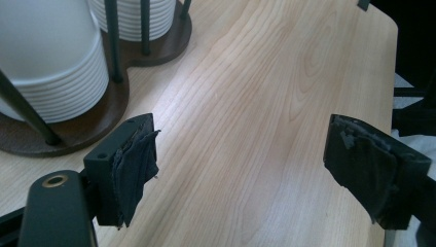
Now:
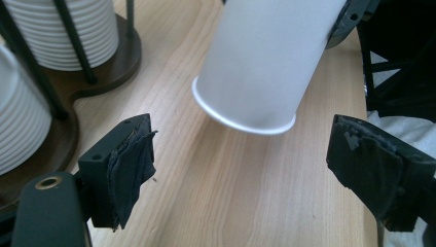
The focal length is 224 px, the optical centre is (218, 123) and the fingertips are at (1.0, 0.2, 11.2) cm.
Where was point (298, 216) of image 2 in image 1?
[313, 211]
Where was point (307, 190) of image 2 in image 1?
[324, 190]
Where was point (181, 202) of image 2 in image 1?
[209, 178]
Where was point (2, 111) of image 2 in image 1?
[81, 66]
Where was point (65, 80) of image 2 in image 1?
[124, 48]
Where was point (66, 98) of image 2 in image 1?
[123, 64]
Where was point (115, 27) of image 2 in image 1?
[174, 7]
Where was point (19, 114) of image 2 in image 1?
[92, 70]
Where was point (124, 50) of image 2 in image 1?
[177, 30]
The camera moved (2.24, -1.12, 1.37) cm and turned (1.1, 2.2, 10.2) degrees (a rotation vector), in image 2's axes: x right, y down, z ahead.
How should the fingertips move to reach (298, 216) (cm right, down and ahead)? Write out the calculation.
Match in image 1: (313, 211)
Lens distortion: small
Without the rotation = (313, 211) rotated by (-1.1, -2.2, -10.2) degrees = (318, 197)
Disparity in x = 318 - 298 = 20 px
Pixels from centre = 318 - 218 = 100 px
Depth = (focal length · move right - pixels from centre · move ahead) / disparity = (224 · 2.24 - 100 · 1.37) / 20 = (501.76 - 137) / 20 = 364.76 / 20 = 18.2 cm
Right of the camera = (x - centre x) · depth / focal length = (298 - 218) · 18.2 / 224 = 6.5 cm
Down from the camera = (y - centre y) · depth / focal length = (216 - 123) · 18.2 / 224 = 7.6 cm
From the fingertips = (right, down, depth) - fingertips = (6.5, 7.6, 18.2) - (1.0, 0.2, 11.2) = (5.5, 7.4, 7.0) cm
Between the fingers? no
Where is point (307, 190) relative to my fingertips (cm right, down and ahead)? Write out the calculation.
Match in image 1: (324, 190)
Lens distortion: small
Without the rotation = (324, 190) rotated by (-1.1, -2.2, -10.2) degrees = (325, 175)
Disparity in x = 325 - 307 = 18 px
Pixels from centre = 325 - 218 = 107 px
Depth = (focal length · move right - pixels from centre · move ahead) / disparity = (224 · 2.24 - 107 · 1.37) / 18 = (501.76 - 146.59) / 18 = 355.17 / 18 = 19.7 cm
Right of the camera ≈ 8.0 cm
Down from the camera ≈ 6.0 cm
From the fingertips = (right, down, depth) - fingertips = (8.0, 6.0, 19.7) - (1.0, 0.2, 11.2) = (7.0, 5.8, 8.5) cm
Between the fingers? no
